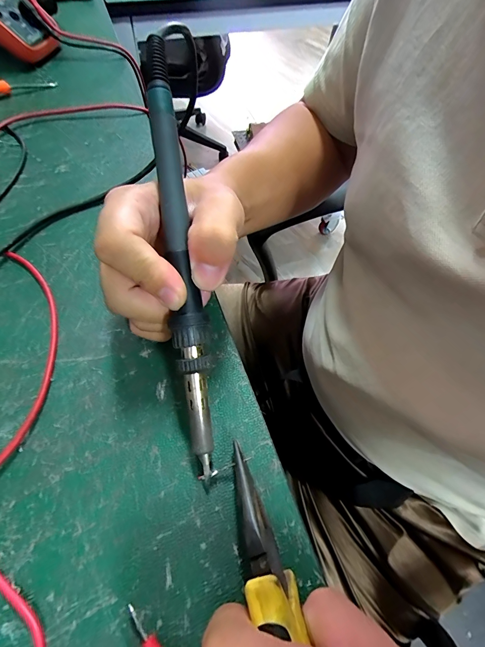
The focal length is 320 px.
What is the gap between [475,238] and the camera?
176mm

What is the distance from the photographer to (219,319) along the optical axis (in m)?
0.227

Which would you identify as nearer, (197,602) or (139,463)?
(197,602)

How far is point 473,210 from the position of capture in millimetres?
175

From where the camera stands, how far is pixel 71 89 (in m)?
0.374

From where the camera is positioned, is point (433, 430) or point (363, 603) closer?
point (433, 430)

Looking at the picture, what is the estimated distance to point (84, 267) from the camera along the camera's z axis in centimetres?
25.0

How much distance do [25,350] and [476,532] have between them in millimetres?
424

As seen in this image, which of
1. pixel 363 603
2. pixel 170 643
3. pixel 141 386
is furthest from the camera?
pixel 363 603

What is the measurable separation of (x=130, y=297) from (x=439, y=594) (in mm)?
393

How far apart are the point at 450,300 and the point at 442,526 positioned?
264 millimetres

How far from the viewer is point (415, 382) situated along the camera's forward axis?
8.60 inches

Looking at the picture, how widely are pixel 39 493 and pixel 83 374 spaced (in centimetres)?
6.8

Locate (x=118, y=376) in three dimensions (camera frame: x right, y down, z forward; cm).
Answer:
(-8.0, 3.4, 20.7)

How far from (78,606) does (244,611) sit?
0.276 feet

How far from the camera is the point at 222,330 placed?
226 mm

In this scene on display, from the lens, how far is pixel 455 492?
0.273 meters

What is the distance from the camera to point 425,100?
18.9 centimetres

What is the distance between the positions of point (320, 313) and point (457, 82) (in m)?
0.207

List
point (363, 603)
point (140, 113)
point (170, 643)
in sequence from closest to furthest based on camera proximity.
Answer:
point (170, 643) → point (363, 603) → point (140, 113)

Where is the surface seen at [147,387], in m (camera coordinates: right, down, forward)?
(-0.061, 0.041, 0.205)

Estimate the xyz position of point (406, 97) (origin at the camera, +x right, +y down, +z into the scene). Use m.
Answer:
(0.102, -0.140, 0.198)

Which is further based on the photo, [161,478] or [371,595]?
[371,595]
